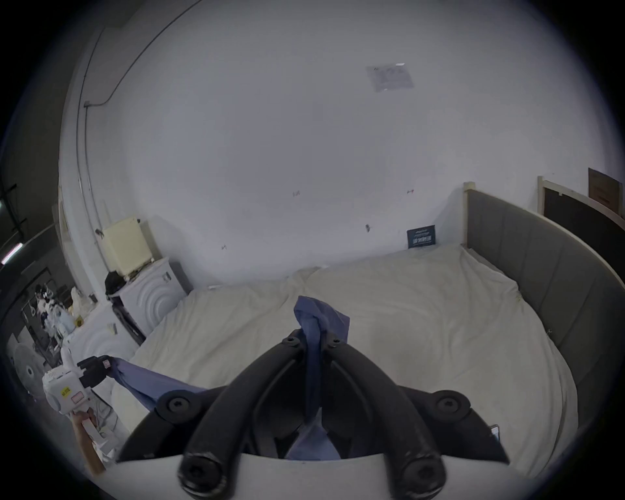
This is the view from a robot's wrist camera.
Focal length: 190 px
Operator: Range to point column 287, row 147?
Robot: It's roughly 0.889 metres from the lens.
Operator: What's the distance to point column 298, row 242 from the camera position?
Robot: 1.116 metres or so.
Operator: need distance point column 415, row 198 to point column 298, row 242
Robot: 0.722 metres or so.
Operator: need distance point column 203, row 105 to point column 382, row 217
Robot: They're about 1.338 metres apart.
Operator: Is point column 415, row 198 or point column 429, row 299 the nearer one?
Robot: The nearer one is point column 429, row 299.
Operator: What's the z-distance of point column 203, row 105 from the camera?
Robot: Estimated at 0.817 metres.
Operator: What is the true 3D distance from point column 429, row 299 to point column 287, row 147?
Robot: About 0.977 metres.
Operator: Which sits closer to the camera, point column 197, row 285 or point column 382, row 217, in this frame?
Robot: That would be point column 382, row 217.
